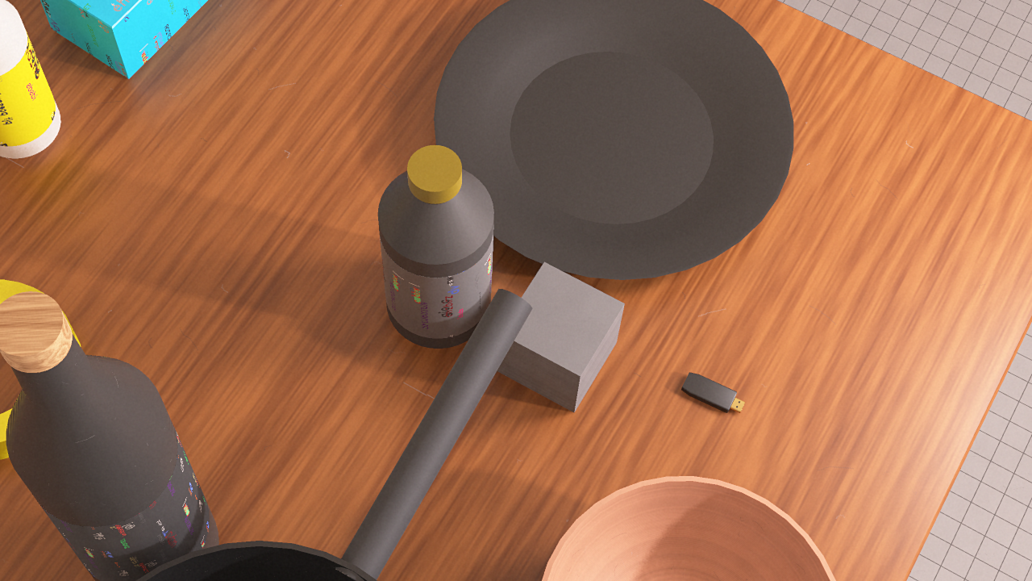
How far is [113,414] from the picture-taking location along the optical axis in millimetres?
714

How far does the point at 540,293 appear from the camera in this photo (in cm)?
93.7

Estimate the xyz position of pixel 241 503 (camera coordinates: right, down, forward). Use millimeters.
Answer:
(-164, 127, 929)

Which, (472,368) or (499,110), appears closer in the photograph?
(472,368)

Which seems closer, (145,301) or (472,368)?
(472,368)

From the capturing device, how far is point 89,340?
38.35 inches

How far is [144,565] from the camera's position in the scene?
82.8 centimetres

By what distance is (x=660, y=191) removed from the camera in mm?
1032

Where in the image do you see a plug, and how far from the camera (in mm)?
[712, 393], 965 mm

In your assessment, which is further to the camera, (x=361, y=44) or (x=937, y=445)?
(x=361, y=44)

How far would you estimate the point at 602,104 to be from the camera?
3.484ft

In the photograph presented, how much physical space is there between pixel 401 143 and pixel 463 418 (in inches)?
11.25

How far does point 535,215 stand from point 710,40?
18.4 centimetres

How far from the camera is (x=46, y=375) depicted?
66.1 cm

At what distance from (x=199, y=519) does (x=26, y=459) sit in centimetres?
14.6

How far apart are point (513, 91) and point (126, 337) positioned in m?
0.307

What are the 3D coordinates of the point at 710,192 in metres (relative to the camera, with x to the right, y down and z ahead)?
(0.129, -0.065, 1.029)

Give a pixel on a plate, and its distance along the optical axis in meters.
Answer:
(617, 131), 1.052 meters

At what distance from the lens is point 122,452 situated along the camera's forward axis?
2.380 ft
